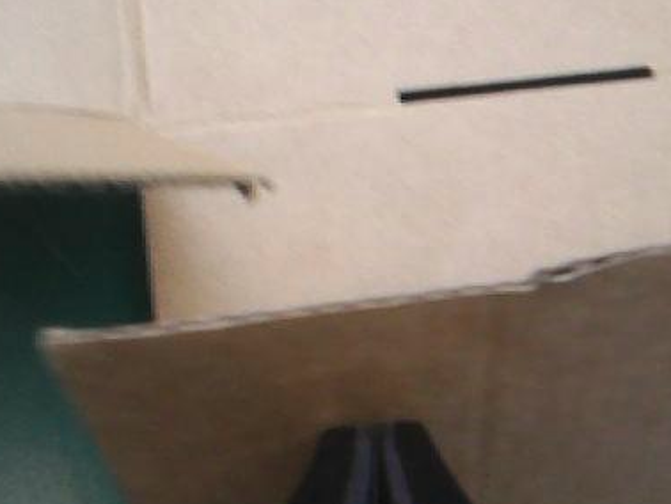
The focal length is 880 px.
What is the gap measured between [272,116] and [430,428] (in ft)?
0.282

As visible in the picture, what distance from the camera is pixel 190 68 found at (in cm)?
18.9

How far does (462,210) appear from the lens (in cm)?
18.1

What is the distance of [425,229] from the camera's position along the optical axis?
180mm

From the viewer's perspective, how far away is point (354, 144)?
184 mm

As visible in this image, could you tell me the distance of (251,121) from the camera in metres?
0.185

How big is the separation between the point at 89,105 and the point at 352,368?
10.5 centimetres

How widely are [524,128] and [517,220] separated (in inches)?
0.83

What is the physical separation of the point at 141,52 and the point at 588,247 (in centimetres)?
10.4

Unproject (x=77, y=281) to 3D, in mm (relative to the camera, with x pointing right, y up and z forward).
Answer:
(-59, -7, 205)

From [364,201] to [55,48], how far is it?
2.85 inches

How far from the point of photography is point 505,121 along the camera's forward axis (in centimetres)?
18.7

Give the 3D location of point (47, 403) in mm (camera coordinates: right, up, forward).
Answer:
(-65, -34, 200)

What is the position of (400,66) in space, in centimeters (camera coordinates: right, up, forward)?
(1.4, 4.0, 18.7)

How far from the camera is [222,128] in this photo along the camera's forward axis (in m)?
0.184

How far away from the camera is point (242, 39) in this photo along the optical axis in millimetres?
190

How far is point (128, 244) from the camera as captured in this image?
0.206 meters
